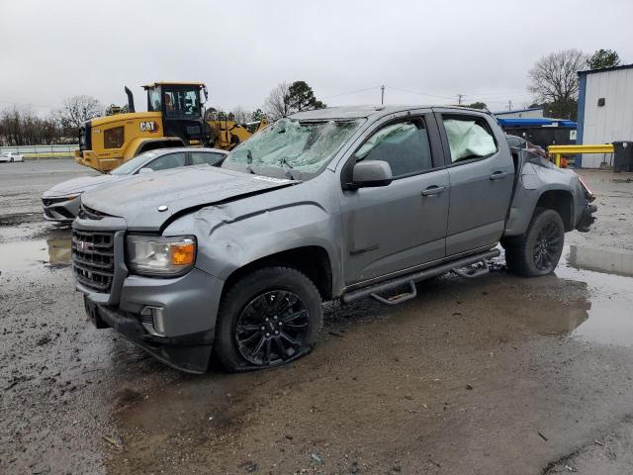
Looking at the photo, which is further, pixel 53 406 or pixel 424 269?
pixel 424 269

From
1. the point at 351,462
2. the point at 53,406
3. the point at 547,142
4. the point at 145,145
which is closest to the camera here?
the point at 351,462

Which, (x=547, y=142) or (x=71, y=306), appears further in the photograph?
(x=547, y=142)

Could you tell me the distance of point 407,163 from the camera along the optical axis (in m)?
4.64

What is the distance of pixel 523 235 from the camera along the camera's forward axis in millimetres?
5832

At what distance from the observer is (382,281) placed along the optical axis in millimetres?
4477

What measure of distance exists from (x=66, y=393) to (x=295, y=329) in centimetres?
161

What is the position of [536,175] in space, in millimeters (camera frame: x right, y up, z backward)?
(2374, 667, -5723)

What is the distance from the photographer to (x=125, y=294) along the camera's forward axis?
3420mm

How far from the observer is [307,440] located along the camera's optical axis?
2.97m

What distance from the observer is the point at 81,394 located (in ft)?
11.7

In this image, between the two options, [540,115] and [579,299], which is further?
[540,115]

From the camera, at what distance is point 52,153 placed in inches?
2404

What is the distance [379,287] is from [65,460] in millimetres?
2545

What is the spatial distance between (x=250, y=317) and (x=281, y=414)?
0.71 metres

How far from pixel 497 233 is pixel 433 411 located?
2.67 metres

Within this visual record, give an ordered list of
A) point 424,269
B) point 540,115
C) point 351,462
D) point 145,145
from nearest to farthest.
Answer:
point 351,462 → point 424,269 → point 145,145 → point 540,115

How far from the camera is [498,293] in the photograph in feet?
18.7

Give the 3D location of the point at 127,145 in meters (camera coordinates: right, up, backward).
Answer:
(-5.69, 2.75, -15.94)

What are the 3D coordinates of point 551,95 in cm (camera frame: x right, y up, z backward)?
(3366, 2033, -7600)

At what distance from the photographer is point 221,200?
11.7 feet

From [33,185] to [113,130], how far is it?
23.8 feet

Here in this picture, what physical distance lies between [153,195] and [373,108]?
2.11m
